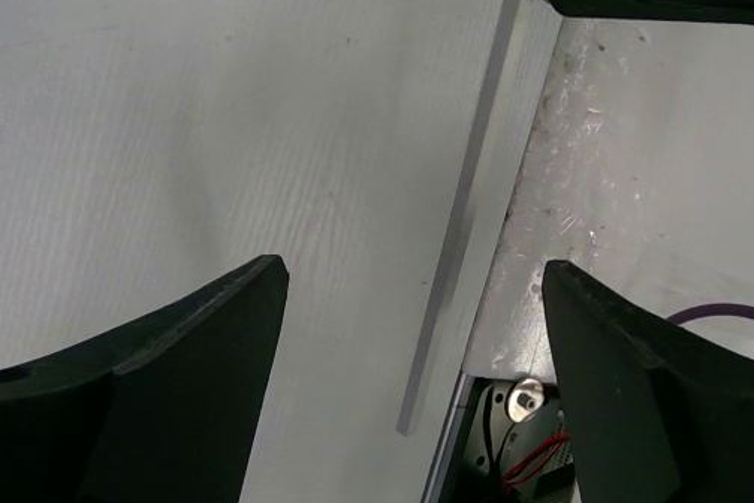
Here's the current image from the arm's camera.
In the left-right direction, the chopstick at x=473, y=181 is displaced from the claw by 1.0 inches right.
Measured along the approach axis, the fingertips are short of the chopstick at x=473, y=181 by 5.2 inches.
